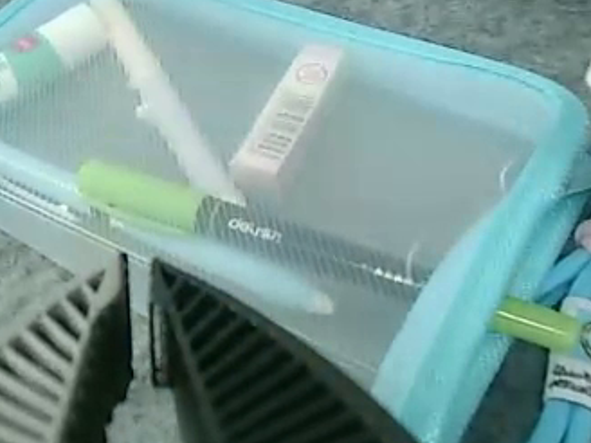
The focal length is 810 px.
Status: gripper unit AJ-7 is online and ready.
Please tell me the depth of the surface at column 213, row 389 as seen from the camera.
It's about 10.1 cm away.

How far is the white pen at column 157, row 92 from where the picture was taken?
Roughly 29.5 cm.

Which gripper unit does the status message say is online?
The status message says gripper unit AJ-7 is online.

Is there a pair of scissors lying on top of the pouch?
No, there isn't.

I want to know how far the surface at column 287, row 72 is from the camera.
About 29.6 cm from the camera.

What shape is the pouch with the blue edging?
A rectangle with rounded corners

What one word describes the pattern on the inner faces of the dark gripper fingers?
Ribbed

